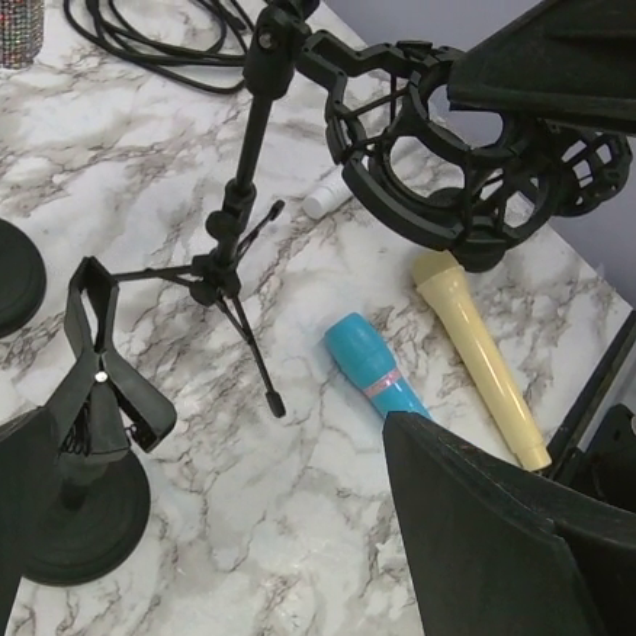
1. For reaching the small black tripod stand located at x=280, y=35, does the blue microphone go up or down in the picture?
Up
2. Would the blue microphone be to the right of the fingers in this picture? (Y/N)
Y
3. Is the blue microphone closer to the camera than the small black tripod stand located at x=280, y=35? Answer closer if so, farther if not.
Farther
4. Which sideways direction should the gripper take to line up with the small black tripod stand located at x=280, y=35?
Right
